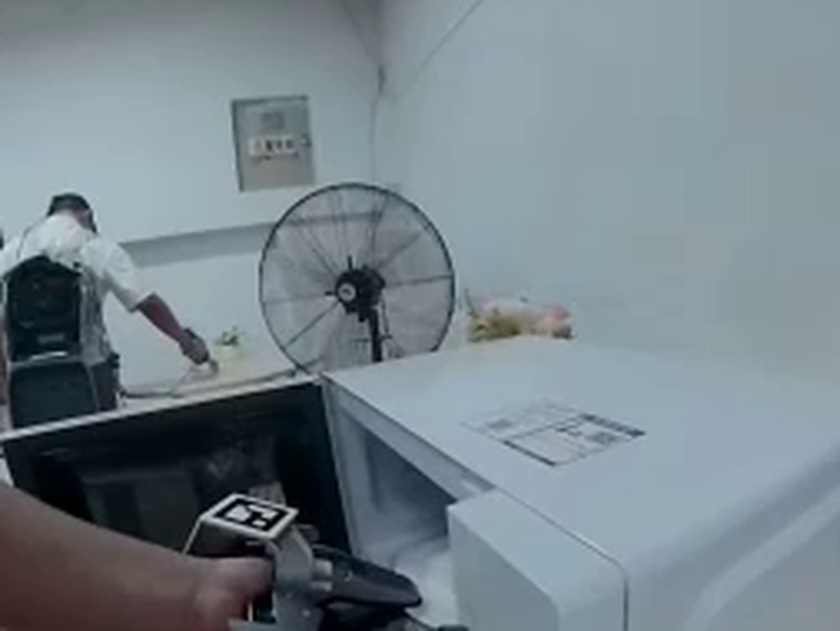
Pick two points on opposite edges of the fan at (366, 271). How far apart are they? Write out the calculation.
Physical span ≈ 70.4 cm
Opposite edges: (259, 293), (448, 255)
Span in pixels = √((448 − 259)² + (293 − 255)²) = 193 px
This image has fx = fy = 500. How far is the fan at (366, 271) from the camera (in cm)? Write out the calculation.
Depth = focal length × physical span ÷ span in pixels = 500 × 70.4 ÷ 193 = 182.4 cm
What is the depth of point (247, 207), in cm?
267.7
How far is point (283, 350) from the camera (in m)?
1.78
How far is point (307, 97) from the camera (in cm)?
266.8
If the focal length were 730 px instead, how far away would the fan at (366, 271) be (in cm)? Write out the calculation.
Depth = focal length × physical span ÷ span in pixels = 730 × 70.4 ÷ 193 = 266.3 cm
